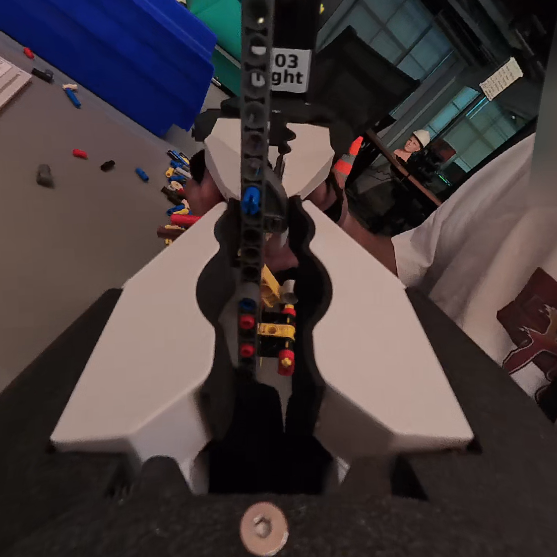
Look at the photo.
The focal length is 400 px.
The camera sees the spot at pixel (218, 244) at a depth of 10.9 centimetres.
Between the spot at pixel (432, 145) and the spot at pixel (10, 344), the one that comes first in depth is the spot at pixel (10, 344).
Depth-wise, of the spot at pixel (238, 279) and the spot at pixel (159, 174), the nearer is the spot at pixel (238, 279).
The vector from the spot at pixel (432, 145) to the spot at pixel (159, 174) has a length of 398.4 centimetres.
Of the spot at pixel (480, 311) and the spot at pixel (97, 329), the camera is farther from the spot at pixel (480, 311).
